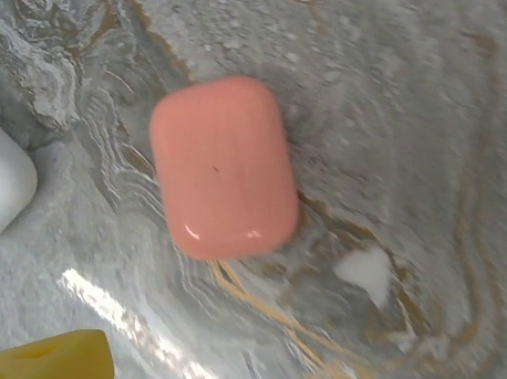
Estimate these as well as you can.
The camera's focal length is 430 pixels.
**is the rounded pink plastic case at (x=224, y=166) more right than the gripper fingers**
no

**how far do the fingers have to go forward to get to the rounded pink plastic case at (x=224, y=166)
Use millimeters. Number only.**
57

